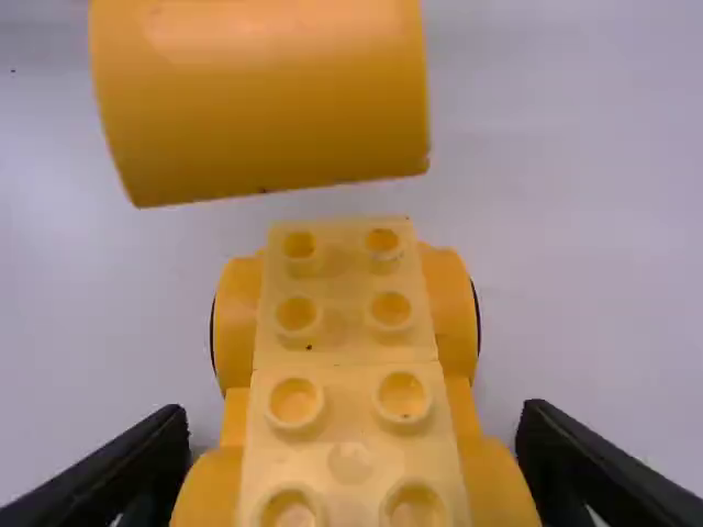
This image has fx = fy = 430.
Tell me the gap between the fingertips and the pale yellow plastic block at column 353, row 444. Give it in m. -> 0.032 m.
